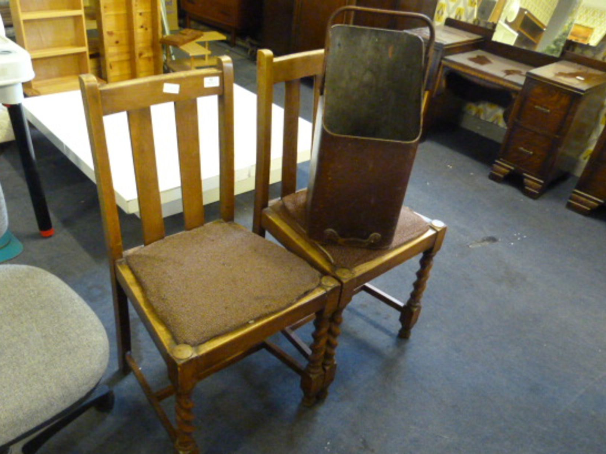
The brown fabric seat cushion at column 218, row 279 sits 184cm from the camera.
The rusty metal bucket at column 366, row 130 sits 206cm from the camera.
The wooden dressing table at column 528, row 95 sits 321cm from the camera.
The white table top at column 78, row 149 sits 264cm from the camera.
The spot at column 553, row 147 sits 322cm from the camera.
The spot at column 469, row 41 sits 360cm from the camera.
